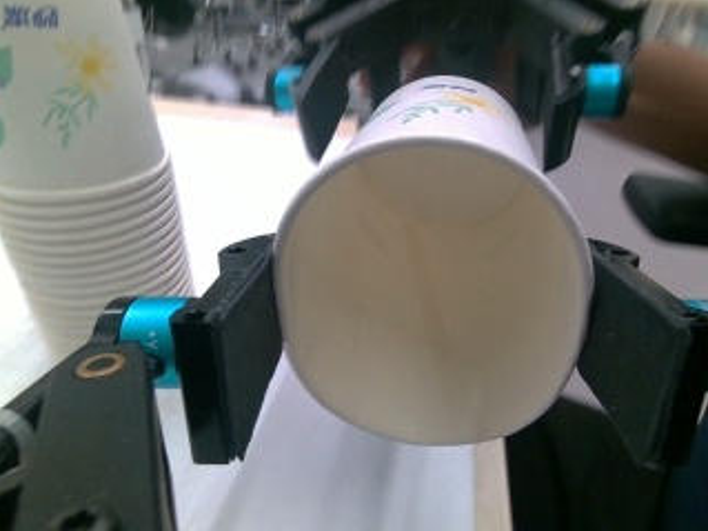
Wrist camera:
please estimate depth for pixel (613, 509)
(in centimetres)
Answer: 28.5 centimeters.
What's the camera's distance to pixel (564, 412) in centimetres?
Answer: 33.8 centimeters.
From the camera's point of view, is pixel (274, 505) more than 10 centimeters away? Write 1 for yes and 0 for no.
Answer: 1
Give the depth of pixel (702, 329) relative to the camera. (in centimetres)
Answer: 6.3 centimeters.
What is the direct line distance between pixel (256, 432) and pixel (325, 56) in centimetres?
Answer: 15.8 centimeters.
